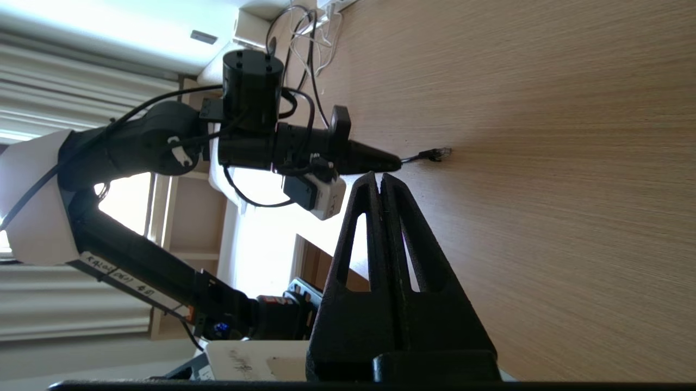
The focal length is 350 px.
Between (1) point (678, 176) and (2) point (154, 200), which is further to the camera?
(2) point (154, 200)

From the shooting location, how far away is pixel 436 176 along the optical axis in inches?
15.63

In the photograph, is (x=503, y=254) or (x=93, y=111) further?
(x=93, y=111)

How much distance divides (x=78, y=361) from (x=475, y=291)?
9.248ft

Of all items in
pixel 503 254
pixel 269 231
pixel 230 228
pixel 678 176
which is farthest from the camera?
pixel 230 228

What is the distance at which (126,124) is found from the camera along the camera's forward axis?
1.309 ft

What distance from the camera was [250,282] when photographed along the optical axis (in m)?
1.893

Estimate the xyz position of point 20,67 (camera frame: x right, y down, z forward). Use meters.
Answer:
(-1.699, -0.677, 1.837)

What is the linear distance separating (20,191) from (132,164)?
139mm

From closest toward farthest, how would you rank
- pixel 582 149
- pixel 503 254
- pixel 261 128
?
pixel 582 149
pixel 503 254
pixel 261 128

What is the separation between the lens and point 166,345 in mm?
2552

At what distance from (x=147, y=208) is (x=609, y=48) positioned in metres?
2.699

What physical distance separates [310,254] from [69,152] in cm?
113.5

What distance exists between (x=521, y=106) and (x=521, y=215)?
3.84 inches

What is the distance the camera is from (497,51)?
1.108 feet

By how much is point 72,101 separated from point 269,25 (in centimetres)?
149.5

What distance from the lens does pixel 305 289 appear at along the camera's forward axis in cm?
69.1

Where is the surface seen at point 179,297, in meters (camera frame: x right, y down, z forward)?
(-0.262, 0.156, 0.551)

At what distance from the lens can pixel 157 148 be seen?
37.9 centimetres

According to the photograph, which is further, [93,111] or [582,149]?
[93,111]

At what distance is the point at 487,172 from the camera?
33.8 cm

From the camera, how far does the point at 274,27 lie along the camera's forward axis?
1138 millimetres

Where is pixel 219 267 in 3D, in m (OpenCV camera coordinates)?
(-0.902, 0.496, 2.502)
